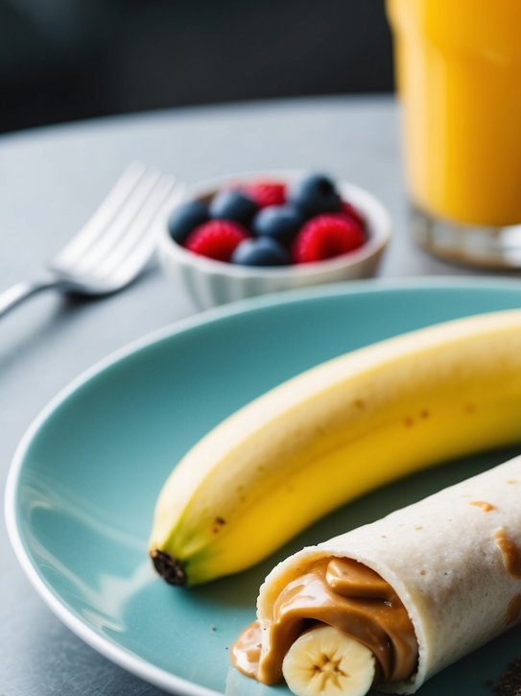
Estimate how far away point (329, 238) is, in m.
0.709
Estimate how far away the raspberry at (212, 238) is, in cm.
70.5
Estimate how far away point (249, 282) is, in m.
0.709
